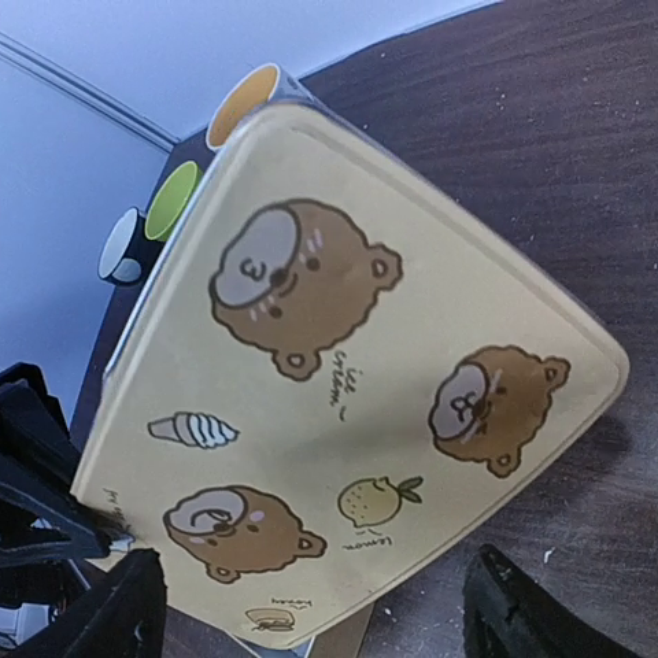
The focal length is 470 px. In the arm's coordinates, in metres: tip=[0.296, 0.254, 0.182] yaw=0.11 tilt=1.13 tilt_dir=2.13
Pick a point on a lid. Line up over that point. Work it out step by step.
Lid: at (347, 370)
Spot straight below the gripper: (534, 556)
Gap right in the image ~ 0.014 m (as if seen from straight overhead; perspective puts the point's pixel left of the landing spot)
Gap up in the image ~ 0.046 m
Image right, in the arm's axes = (cos(yaw), sin(yaw)) = (cos(0.11), sin(0.11)) = (0.994, 0.110)
Image up, in the arm's axes = (-sin(yaw), cos(yaw)) = (-0.110, 0.994)
Move = gap right * image right + gap up * image up = 0.014 * (0.994, 0.110) + 0.046 * (-0.110, 0.994) = (0.009, 0.047) m
Target = tip + move = (0.296, 0.254) + (0.009, 0.047) = (0.305, 0.301) m
Distance to move = sqrt(0.009**2 + 0.047**2) = 0.048 m
Already lined up (within 0.02 m)? 0.048 >= 0.02, so no
